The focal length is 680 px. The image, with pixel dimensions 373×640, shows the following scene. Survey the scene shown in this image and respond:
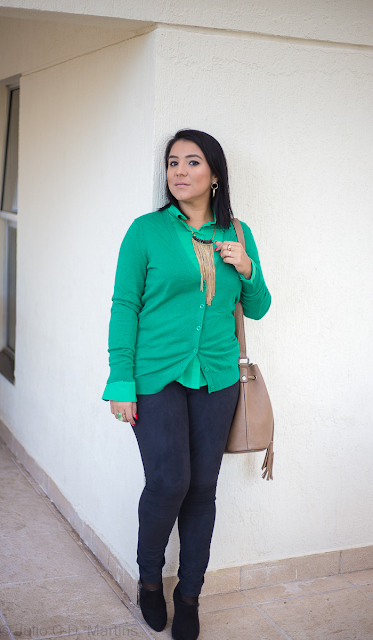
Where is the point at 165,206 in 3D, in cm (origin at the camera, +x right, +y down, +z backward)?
(-7, -40, -242)

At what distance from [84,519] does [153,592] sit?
2.64ft

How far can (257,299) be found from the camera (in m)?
2.46

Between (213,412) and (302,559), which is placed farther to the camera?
(302,559)

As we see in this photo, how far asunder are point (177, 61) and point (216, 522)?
179cm

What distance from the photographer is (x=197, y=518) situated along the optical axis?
8.08 ft

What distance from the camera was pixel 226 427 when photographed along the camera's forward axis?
2428mm

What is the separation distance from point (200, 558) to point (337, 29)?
2091 mm

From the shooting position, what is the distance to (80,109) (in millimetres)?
3092

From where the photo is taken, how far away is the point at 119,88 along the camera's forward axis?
2.70 metres

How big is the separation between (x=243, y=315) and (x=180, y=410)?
0.48 metres

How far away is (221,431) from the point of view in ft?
7.91

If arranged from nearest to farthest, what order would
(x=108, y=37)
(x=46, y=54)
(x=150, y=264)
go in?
1. (x=150, y=264)
2. (x=108, y=37)
3. (x=46, y=54)

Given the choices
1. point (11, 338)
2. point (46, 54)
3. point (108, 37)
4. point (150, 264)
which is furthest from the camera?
point (11, 338)

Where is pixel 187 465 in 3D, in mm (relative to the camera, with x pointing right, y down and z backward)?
(3, 499, -2328)

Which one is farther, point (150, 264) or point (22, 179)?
point (22, 179)

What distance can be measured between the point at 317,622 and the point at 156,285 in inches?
57.9

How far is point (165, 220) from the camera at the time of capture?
2.34 metres

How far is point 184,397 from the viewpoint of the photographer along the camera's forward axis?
7.68 ft

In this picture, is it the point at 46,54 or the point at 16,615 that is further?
the point at 46,54

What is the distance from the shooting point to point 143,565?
8.10 ft

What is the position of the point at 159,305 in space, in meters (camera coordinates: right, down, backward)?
(-0.09, -0.05, -2.30)

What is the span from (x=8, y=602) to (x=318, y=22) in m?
2.55
